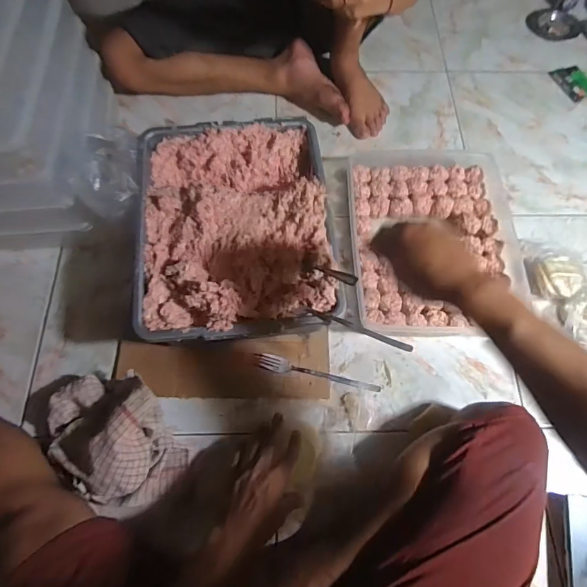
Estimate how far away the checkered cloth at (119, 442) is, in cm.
58.6
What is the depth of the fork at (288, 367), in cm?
66.2
